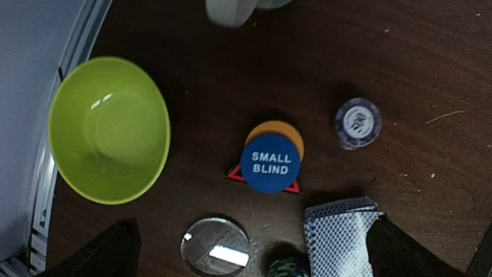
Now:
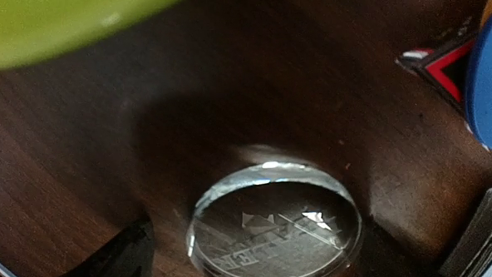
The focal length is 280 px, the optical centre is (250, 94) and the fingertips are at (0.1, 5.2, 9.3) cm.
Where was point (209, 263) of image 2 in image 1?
[191, 265]
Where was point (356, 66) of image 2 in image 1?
[211, 181]
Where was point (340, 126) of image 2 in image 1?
[216, 202]
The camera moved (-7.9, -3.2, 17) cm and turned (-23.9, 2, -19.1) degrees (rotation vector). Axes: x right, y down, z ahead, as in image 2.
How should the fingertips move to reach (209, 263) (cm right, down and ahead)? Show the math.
Same point in image 1: (191, 265)
Lens distortion: too large to triangulate
Depth: about 8.7 cm
Right of the camera: about -1.5 cm
Down from the camera: about 6.0 cm
From the fingertips = (right, down, depth) - fingertips = (-1.5, 6.0, 8.7) - (0.1, 5.2, 9.3) = (-1.6, 0.8, -0.6) cm
Would the fingertips close on that exact spot? yes
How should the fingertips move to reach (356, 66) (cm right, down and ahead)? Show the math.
Same point in image 1: (211, 181)
Lens distortion: small
With the camera's turn undone = (211, 181) rotated by (23.9, -2, 19.1) degrees = (196, 45)
Disparity in x = 196 - 356 = -160 px
Pixels from centre = 196 - 250 = -54 px
Depth = (focal length * move right - pixels from centre * move ahead) / disparity = (280 * (-7.9) - (-54) * 17) / (-160) = (-2212 - (-918)) / (-160) = -1294 / (-160) = 8.1 cm
Right of the camera: about 3.2 cm
Down from the camera: about -0.9 cm
From the fingertips = (right, down, depth) - fingertips = (3.2, -0.9, 8.1) - (0.1, 5.2, 9.3) = (3.1, -6.1, -1.2) cm
Would the fingertips close on that exact spot? no
